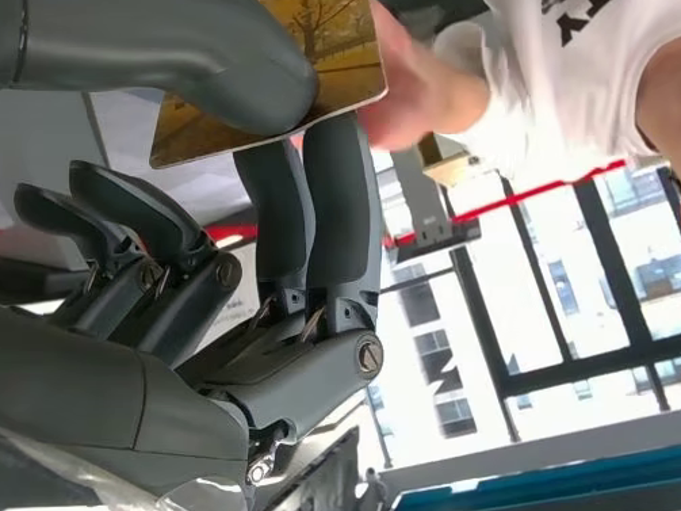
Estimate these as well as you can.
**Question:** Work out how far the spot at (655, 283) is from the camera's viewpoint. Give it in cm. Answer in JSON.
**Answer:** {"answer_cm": 438.3}

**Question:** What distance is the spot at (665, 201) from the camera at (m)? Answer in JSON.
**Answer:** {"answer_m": 4.386}

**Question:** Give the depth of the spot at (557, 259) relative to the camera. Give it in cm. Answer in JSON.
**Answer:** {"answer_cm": 473.6}

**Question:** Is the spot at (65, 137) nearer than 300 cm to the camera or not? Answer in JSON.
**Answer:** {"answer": true}

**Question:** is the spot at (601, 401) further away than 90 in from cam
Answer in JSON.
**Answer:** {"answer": true}

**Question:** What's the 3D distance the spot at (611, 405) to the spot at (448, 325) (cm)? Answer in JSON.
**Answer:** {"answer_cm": 137.5}

